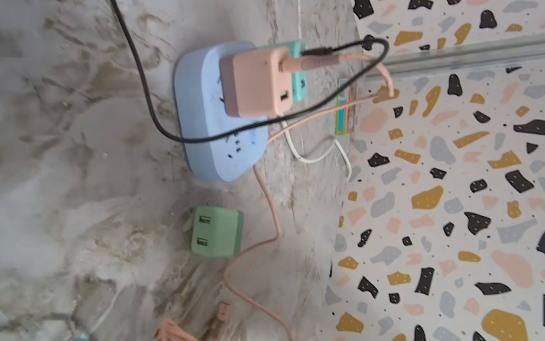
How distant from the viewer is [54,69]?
0.539ft

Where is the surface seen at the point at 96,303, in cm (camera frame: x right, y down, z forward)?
(-11.3, 8.0, 18.6)

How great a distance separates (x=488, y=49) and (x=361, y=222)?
1.304ft

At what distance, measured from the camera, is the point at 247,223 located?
0.364 metres

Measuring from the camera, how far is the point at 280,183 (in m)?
0.441

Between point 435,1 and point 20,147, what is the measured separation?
29.46 inches

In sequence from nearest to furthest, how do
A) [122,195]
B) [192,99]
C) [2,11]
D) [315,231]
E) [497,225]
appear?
1. [2,11]
2. [122,195]
3. [192,99]
4. [315,231]
5. [497,225]

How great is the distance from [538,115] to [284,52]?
0.698m

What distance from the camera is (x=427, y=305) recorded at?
69.3 centimetres

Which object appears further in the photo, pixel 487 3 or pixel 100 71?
pixel 487 3

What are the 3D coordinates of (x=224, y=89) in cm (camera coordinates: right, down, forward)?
(-3.9, -5.5, 25.6)

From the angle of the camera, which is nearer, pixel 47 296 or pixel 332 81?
pixel 47 296

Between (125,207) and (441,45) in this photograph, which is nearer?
(125,207)

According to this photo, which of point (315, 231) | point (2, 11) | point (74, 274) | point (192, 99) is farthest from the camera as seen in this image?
point (315, 231)

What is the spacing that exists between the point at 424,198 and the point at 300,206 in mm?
366

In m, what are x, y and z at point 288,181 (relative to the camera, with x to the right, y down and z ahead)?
(0.018, 0.017, 0.466)

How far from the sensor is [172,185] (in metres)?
0.252

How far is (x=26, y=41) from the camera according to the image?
0.498 ft

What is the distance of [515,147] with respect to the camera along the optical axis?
74.4 cm

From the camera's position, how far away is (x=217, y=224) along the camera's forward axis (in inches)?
10.60

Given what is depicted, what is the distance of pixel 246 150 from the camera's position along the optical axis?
0.294m

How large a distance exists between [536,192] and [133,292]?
0.754 metres

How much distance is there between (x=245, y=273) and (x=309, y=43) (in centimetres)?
31.1
